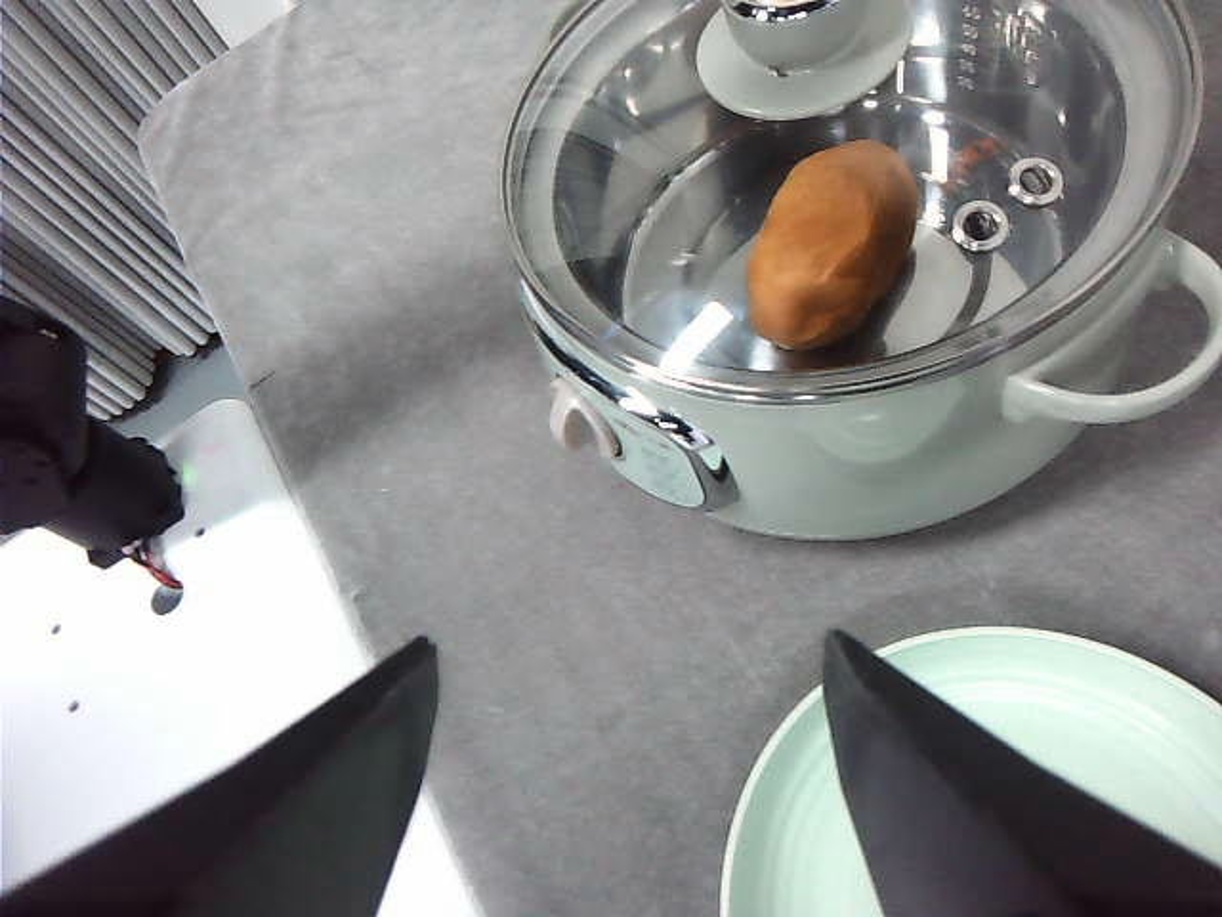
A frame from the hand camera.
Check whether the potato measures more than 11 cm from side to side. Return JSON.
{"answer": false}
